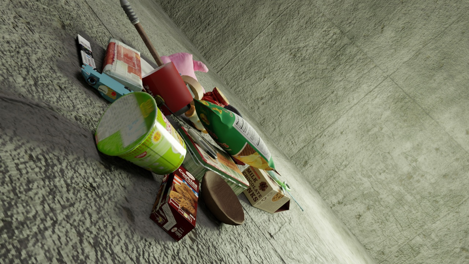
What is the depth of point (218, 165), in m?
0.716
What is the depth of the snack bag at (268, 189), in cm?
95.8
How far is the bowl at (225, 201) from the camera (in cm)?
62.9
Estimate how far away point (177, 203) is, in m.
0.484
